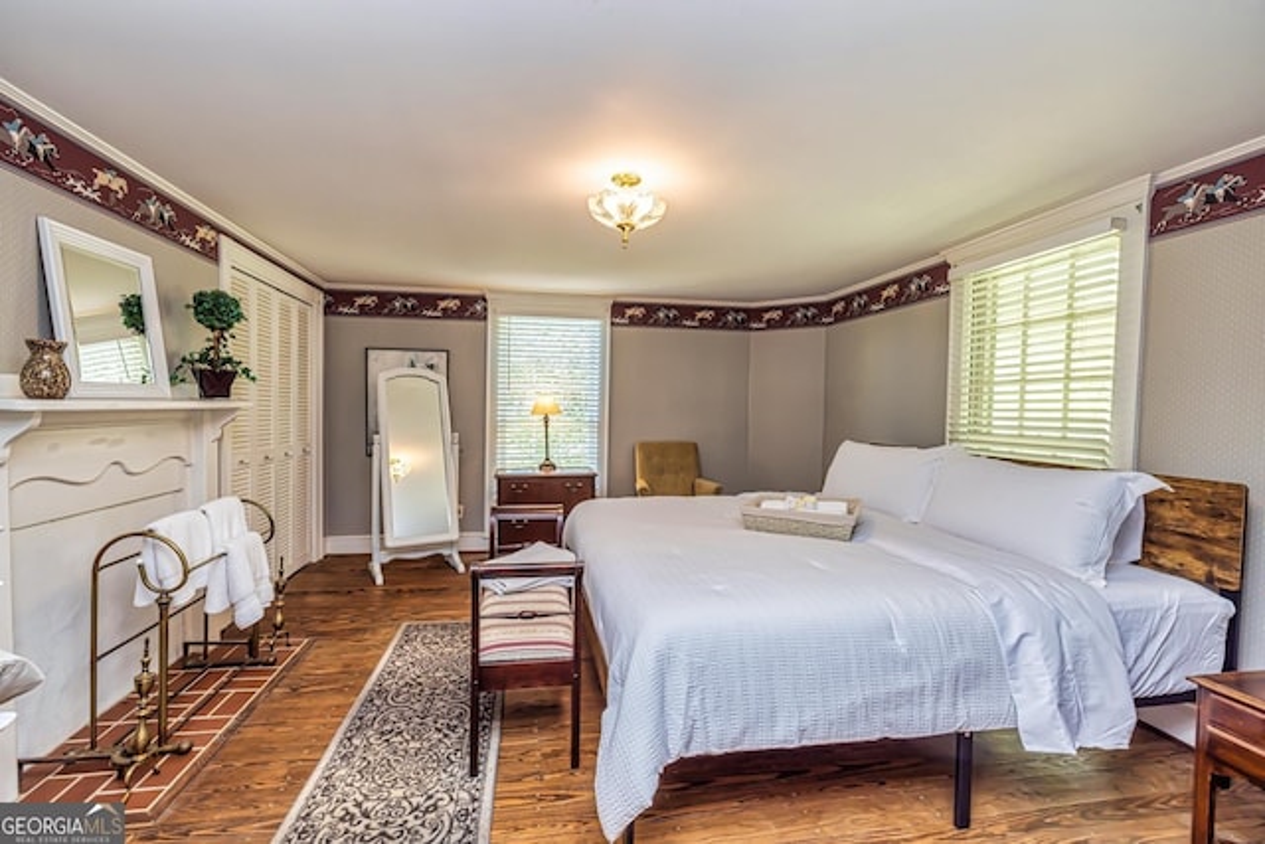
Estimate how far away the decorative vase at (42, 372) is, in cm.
191.2
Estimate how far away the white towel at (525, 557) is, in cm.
226.0
